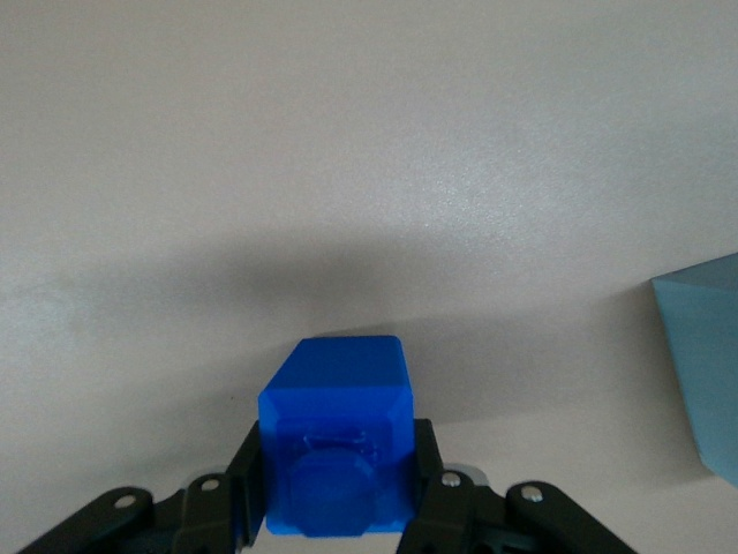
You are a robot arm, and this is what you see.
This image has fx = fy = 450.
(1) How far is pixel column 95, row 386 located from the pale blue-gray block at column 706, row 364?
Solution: In the real scene, pixel column 95, row 386 and the pale blue-gray block at column 706, row 364 are separated by 26.4 cm, point to point.
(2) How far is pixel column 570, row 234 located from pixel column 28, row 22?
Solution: In the real scene, pixel column 570, row 234 and pixel column 28, row 22 are separated by 25.9 cm, point to point.
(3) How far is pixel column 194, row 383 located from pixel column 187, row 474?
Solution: In the real scene, pixel column 194, row 383 and pixel column 187, row 474 are separated by 4.5 cm, point to point.
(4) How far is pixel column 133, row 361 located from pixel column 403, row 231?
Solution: In the real scene, pixel column 133, row 361 and pixel column 403, row 231 are separated by 13.9 cm, point to point.
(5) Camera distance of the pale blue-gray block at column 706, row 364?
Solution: In this image, the depth of the pale blue-gray block at column 706, row 364 is roughly 17.2 cm.
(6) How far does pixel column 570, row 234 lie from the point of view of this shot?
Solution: From the viewpoint of this photo, pixel column 570, row 234 is 19.7 cm away.
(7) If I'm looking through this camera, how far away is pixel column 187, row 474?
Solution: Relative to the camera, pixel column 187, row 474 sits at a depth of 20.9 cm.
